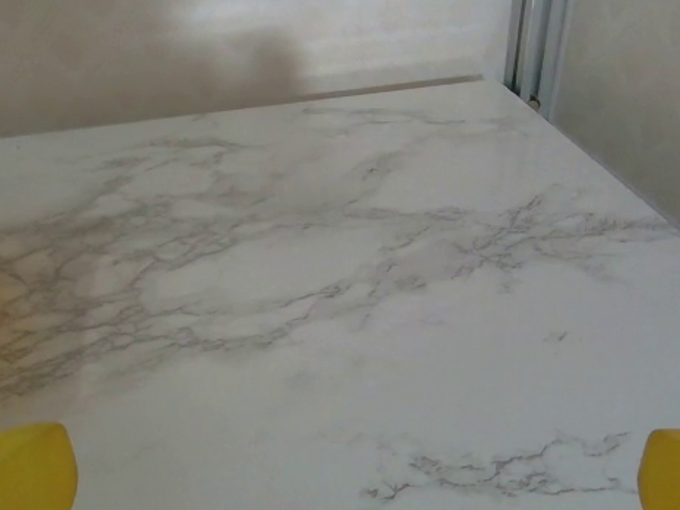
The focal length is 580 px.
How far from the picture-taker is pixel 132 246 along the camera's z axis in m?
0.316

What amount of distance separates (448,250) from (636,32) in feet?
0.748

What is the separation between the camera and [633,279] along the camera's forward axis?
27.7 centimetres

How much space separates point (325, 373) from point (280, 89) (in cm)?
31.1

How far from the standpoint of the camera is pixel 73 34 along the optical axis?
0.420 m

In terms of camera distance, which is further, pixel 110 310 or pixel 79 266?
pixel 79 266

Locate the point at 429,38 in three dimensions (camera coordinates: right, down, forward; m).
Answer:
(0.077, -0.187, 0.487)

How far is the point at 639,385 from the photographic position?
8.93 inches

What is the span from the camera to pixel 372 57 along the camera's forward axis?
48.6 centimetres

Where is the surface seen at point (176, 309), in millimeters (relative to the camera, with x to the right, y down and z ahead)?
(-77, 25, 274)

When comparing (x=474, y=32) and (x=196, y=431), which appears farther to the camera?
(x=474, y=32)

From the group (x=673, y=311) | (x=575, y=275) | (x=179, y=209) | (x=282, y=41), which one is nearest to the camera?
(x=673, y=311)

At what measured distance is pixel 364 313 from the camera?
0.877 ft

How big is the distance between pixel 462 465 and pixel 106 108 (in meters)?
0.394

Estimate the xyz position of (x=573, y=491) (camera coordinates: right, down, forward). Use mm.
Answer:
(79, 80, 193)

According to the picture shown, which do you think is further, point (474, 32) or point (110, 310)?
point (474, 32)

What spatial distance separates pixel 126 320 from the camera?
10.61 inches

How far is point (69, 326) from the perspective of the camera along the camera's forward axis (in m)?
0.267

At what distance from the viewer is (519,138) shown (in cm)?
40.4

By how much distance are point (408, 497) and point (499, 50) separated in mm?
431

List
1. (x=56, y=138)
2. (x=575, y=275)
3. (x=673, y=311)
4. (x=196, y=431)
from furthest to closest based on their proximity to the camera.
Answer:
(x=56, y=138)
(x=575, y=275)
(x=673, y=311)
(x=196, y=431)

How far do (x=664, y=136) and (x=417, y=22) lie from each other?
21.7cm

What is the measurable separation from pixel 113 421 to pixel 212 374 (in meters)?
0.041
